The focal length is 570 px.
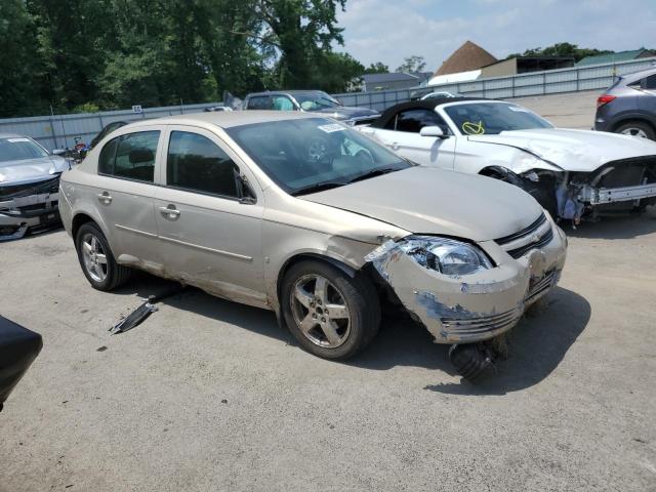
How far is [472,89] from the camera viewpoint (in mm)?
37312

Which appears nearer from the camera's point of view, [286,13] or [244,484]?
[244,484]

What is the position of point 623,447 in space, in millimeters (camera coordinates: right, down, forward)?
(1451, 988, 2809)

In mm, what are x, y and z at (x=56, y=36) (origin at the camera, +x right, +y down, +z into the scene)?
(-17750, -13724, 37469)

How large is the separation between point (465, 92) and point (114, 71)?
22272 millimetres

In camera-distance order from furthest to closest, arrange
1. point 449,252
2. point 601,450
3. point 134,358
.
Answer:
point 134,358 > point 449,252 > point 601,450

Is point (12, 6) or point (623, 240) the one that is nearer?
point (623, 240)

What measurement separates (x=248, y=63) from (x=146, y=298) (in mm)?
44084

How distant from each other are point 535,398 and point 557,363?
47 cm

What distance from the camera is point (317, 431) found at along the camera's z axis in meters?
3.18

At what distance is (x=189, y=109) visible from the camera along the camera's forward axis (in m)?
28.3

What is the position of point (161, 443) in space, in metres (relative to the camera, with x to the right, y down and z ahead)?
(-0.93, 1.10, 3.19)

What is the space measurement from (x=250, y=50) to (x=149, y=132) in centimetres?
4517

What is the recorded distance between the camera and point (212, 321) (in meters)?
4.85

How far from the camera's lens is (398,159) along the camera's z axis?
5008mm

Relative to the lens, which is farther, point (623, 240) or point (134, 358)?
point (623, 240)

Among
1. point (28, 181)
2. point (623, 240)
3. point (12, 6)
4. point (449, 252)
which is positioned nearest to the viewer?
point (449, 252)

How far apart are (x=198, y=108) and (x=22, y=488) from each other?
2680cm

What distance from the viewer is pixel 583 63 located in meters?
60.0

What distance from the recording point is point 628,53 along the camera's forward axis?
194 feet

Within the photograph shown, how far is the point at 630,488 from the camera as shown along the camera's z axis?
2535 millimetres

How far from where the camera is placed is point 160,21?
40.4 metres

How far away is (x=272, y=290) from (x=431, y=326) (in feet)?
4.05
